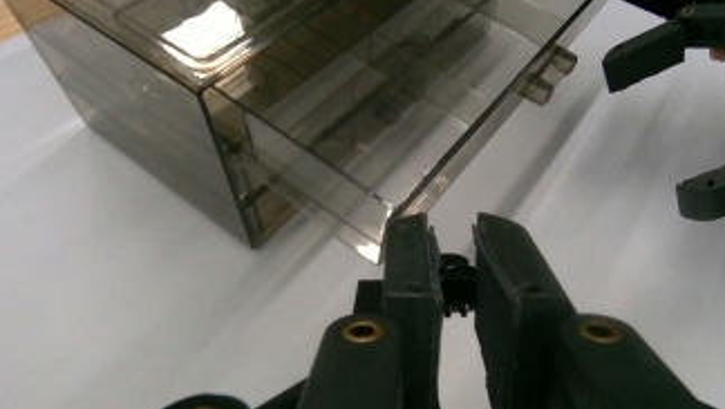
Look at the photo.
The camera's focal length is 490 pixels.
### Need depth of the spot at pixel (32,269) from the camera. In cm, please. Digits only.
23.9

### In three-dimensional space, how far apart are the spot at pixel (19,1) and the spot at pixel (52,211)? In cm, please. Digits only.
9.8

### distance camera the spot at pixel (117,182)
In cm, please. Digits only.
27.0

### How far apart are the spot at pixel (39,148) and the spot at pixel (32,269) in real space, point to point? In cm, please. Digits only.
7.8

